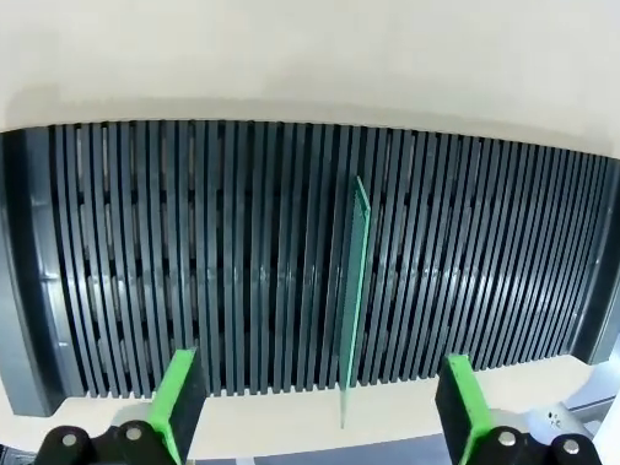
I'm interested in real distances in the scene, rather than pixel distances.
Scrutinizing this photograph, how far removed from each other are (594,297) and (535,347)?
2.69 inches

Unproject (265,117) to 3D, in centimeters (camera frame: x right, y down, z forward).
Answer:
(-2.6, -6.8, 25.2)

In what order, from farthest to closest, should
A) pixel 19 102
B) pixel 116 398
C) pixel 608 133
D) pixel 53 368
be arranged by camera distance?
pixel 608 133
pixel 116 398
pixel 53 368
pixel 19 102

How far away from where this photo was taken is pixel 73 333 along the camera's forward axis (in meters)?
0.247

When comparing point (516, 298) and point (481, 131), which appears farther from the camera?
point (516, 298)

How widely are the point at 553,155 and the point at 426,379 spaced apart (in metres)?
0.203

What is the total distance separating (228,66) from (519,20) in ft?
0.670

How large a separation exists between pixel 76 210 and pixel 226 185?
8.8cm

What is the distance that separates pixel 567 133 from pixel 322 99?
200 millimetres

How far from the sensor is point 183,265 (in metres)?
0.246

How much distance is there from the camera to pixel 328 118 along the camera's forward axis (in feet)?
0.853

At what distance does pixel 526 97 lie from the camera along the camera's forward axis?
282 mm

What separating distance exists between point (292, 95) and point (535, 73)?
18.0 cm

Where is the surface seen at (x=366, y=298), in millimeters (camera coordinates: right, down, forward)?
(36, 43, 279)

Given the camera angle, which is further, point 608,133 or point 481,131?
point 608,133

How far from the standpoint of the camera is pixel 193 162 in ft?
0.764

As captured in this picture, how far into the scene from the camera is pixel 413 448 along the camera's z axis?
5.344 feet

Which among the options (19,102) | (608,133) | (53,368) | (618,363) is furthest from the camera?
(618,363)

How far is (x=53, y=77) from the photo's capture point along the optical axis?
8.49 inches

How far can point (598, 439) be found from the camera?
48.6 centimetres

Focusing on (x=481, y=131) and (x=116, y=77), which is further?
(x=481, y=131)

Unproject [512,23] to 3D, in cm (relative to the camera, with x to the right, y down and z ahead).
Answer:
(14.1, -14.7, 26.1)

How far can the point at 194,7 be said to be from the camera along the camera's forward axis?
0.223 meters
